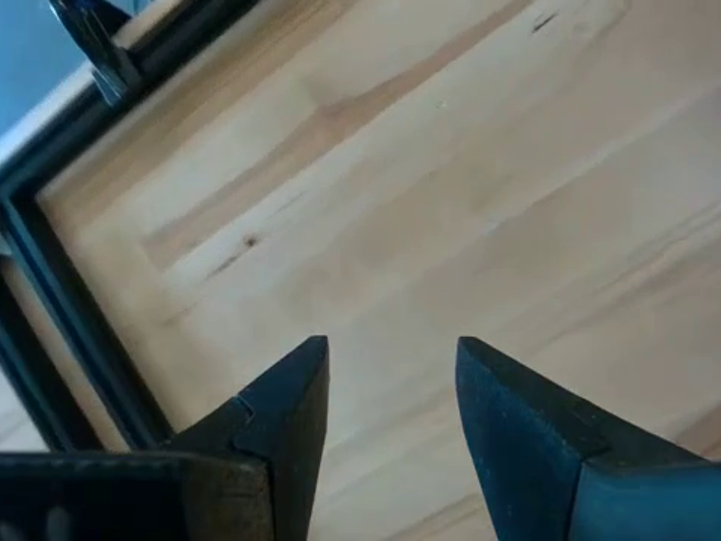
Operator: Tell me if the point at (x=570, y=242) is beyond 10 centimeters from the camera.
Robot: yes
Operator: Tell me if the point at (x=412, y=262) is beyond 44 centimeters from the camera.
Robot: no
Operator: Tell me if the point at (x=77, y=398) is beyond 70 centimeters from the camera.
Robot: no
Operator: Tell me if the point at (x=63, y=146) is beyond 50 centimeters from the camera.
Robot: no
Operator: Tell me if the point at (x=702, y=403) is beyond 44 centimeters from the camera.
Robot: no
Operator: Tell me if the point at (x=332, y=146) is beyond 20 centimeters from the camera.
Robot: yes
